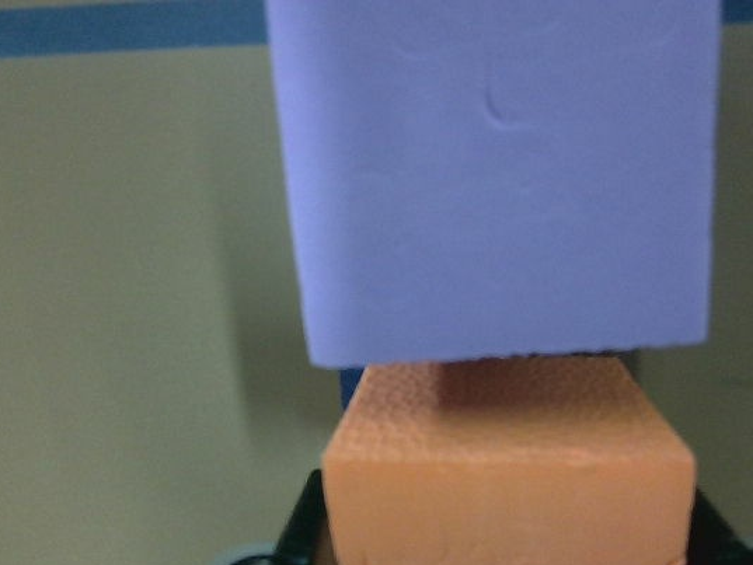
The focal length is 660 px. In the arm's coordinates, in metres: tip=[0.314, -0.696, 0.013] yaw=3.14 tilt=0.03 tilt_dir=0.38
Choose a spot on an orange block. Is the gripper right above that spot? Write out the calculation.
Orange block: at (509, 533)
Spot straight below the gripper: (497, 493)
Gap right in the image ≈ 0.002 m
Gap up in the image ≈ 0.017 m (measured parallel to the ground, though from here the point appears below the landing spot)
Image right, in the arm's axes = (cos(yaw), sin(yaw)) = (cos(3.14), sin(3.14)) = (-1.000, 0.002)
Image up, in the arm's axes = (-sin(yaw), cos(yaw)) = (-0.002, -1.000)
Move = gap right * image right + gap up * image up = 0.002 * (-1.000, 0.002) + 0.017 * (-0.002, -1.000) = (-0.002, -0.017) m
Goal = tip + move = (0.314, -0.696) + (-0.002, -0.017) = (0.312, -0.713) m
Length of the move = sqrt((-0.002)^2 + (-0.017)^2) = 0.017 m
Lined up (within 0.02 m)? 0.017 < 0.02, so yes
